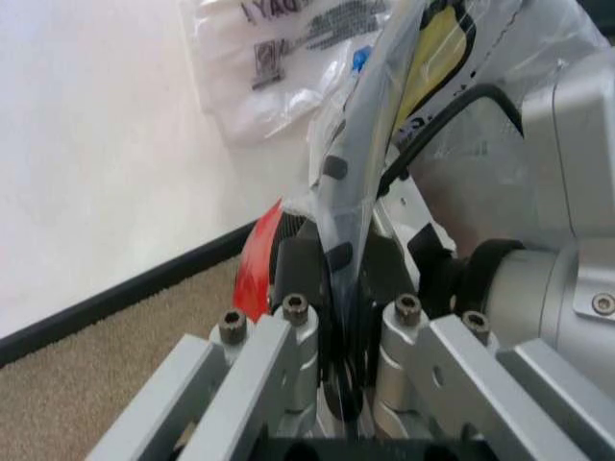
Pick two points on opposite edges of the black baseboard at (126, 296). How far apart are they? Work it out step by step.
Physical span ≈ 3.8 cm
Endpoints: (121, 284), (131, 305)
Span in pixels = √((131 − 121)² + (305 − 284)²) = 23 px
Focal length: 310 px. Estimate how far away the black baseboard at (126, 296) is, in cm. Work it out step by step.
Depth = focal length × physical span ÷ span in pixels = 310 × 3.8 ÷ 23 = 51.2 cm
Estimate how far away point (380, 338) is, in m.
0.094
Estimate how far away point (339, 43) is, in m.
0.405
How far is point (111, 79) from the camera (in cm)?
33.6
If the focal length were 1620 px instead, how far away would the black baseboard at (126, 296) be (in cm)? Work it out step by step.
Depth = focal length × physical span ÷ span in pixels = 1620 × 3.8 ÷ 23 = 267.7 cm
